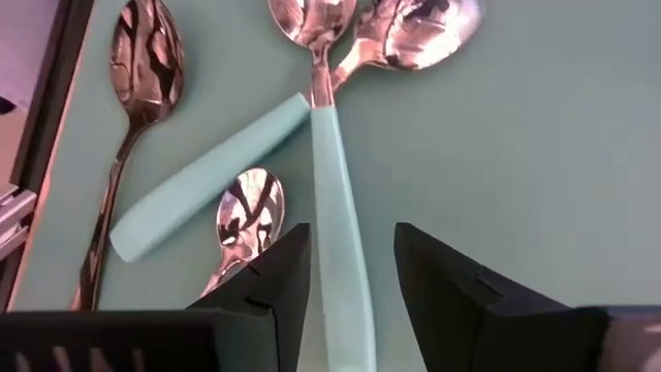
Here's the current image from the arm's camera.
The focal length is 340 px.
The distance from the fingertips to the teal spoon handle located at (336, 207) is 0.03 metres.
